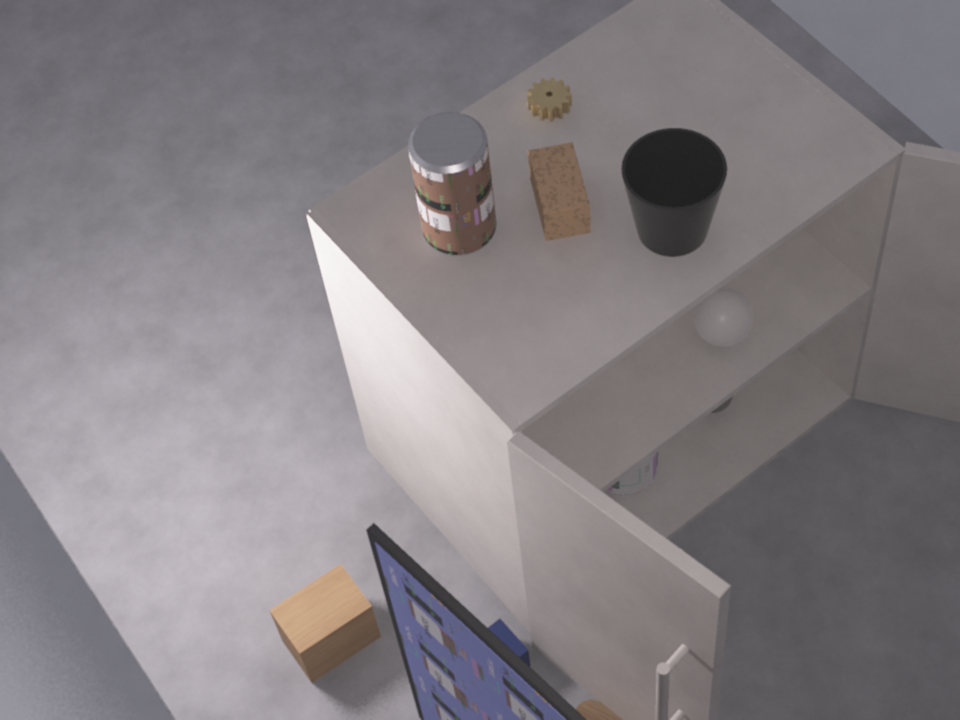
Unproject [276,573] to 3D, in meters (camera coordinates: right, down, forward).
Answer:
(-0.216, 0.227, 1.843)

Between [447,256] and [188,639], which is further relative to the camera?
[188,639]

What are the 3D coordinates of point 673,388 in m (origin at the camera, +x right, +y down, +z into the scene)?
(0.187, 0.028, 1.677)

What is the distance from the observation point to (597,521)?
4.595ft

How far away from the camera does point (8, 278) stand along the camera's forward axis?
2.084 meters

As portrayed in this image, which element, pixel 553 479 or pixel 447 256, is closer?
pixel 553 479

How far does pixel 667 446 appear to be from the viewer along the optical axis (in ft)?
6.166

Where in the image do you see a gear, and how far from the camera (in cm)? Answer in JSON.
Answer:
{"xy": [549, 99], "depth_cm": 159.6}

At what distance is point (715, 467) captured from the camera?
186.1 centimetres

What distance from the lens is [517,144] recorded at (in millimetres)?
1589

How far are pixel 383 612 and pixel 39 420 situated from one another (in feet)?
1.551

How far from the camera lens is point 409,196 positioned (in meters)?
1.565

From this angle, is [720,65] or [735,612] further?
[735,612]

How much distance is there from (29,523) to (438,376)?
128.4cm

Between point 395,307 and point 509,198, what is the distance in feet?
0.496

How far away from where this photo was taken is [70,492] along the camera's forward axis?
191.6cm

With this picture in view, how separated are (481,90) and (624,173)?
76.7 cm

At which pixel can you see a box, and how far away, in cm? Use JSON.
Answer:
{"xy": [559, 191], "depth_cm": 150.5}

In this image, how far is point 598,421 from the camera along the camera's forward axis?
1.663 meters
